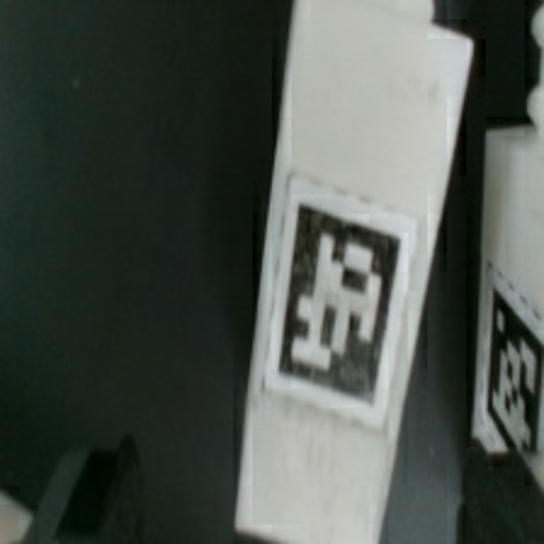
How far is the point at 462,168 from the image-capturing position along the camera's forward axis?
0.10 meters

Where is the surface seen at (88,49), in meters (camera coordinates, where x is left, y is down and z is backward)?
(0.045, -0.030, -0.093)

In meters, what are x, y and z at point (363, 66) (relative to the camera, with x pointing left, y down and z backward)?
(-0.015, -0.020, -0.068)

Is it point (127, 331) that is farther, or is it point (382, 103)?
point (127, 331)

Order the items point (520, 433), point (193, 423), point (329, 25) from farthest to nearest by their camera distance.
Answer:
point (193, 423) > point (520, 433) > point (329, 25)

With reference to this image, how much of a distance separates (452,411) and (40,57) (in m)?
0.12

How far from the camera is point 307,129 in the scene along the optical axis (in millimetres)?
70

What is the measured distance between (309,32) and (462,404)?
7.8 cm

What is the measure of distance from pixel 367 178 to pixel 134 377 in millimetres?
73

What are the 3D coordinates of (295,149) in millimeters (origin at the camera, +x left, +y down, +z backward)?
(-4, -12, -71)

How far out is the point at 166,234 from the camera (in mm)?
101

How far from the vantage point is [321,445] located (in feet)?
0.26

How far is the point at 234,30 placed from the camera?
93 mm

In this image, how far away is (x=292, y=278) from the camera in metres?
0.07

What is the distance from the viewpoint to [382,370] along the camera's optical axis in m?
0.08

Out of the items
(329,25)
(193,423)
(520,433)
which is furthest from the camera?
(193,423)

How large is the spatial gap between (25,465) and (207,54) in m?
0.09

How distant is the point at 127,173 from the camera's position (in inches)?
3.89

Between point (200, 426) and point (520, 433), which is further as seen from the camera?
point (200, 426)

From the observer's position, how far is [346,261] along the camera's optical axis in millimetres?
73

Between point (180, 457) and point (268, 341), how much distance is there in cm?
5.1
